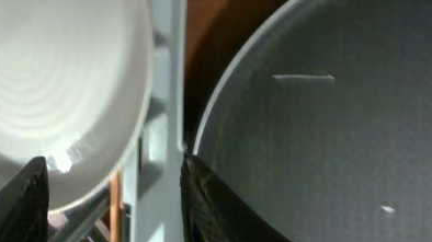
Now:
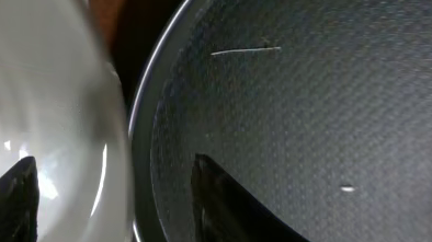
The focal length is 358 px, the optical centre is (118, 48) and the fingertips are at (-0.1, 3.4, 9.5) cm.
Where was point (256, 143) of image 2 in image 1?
[306, 157]
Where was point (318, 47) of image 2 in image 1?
[366, 80]
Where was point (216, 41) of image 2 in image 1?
[279, 66]
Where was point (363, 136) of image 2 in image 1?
[403, 160]
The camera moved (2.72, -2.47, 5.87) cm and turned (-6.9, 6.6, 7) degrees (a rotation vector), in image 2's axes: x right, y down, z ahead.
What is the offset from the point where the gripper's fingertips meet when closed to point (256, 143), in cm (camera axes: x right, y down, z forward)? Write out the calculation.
Same point in image 1: (306, 157)
Lens distortion: small
With the camera's turn undone = (306, 157) rotated by (6.9, -6.6, -7) degrees = (261, 88)
Parallax in y = 88 - 143 = -55 px
Pixels from centre = 88 - 48 = 40 px
Depth = (focal length × move down - pixels from centre × move ahead) / parallax = (358 × (-2.47) - 40 × 5.87) / (-55) = (-884.26 - 234.8) / (-55) = -1119.06 / (-55) = 20.3 cm
Right of the camera = (x - centre x) × depth / focal length = (256 - 118) × 20.3 / 358 = 7.8 cm
Down from the camera = (y - centre y) × depth / focal length = (143 - 48) × 20.3 / 358 = 5.4 cm
Offset = (right, down, depth) - fingertips = (7.8, 5.4, 20.3) - (-0.1, 3.4, 9.5) = (7.9, 2.0, 10.8) cm
Would the fingertips close on that exact spot? no
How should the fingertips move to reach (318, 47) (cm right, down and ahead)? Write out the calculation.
Same point in image 1: (366, 80)
Lens distortion: small
With the camera's turn undone = (366, 80) rotated by (6.9, -6.6, -7) degrees = (309, 10)
Parallax in y = 10 - 47 = -37 px
Pixels from centre = 10 - 48 = -38 px
Depth = (focal length × move down - pixels from centre × move ahead) / parallax = (358 × (-2.47) - (-38) × 5.87) / (-37) = (-884.26 - (-223.06)) / (-37) = -661.2 / (-37) = 17.9 cm
Right of the camera = (x - centre x) × depth / focal length = (318 - 118) × 17.9 / 358 = 10.0 cm
Down from the camera = (y - centre y) × depth / focal length = (47 - 48) × 17.9 / 358 = 0.0 cm
Offset = (right, down, depth) - fingertips = (10.0, 0.0, 17.9) - (-0.1, 3.4, 9.5) = (10.1, -3.4, 8.4) cm
Would the fingertips close on that exact spot? no
